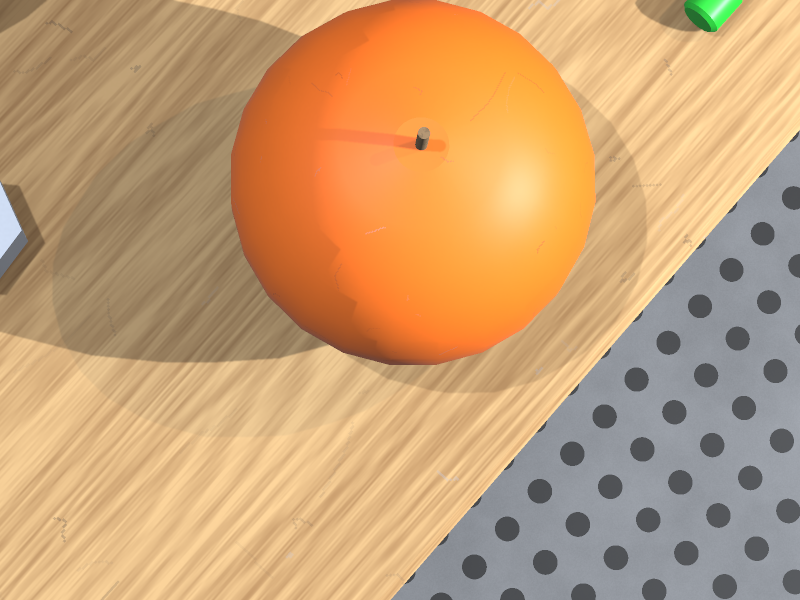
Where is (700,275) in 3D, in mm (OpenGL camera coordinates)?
(162, 13, -1293)

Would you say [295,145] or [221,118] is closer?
[295,145]

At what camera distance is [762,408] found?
1.282 meters

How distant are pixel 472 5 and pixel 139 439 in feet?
0.422

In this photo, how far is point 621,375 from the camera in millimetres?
1282

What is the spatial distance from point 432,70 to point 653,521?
80.7cm

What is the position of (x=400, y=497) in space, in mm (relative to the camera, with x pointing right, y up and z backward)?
(0, -45, -547)

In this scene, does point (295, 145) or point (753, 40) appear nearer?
point (295, 145)

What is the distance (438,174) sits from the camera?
19.09 inches

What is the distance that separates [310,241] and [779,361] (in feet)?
2.714

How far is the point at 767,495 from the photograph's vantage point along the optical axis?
127.5 cm

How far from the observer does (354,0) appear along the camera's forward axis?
56.5 cm

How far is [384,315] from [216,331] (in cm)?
6.8

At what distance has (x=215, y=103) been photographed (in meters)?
0.560

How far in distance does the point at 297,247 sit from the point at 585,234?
0.064 metres

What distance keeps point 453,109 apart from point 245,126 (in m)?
0.048

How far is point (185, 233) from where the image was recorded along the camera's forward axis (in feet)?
1.819

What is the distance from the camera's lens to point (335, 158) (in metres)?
0.487

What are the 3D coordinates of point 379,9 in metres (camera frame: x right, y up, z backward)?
(-0.004, 0.062, -0.508)

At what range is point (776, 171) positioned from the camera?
130.4 centimetres
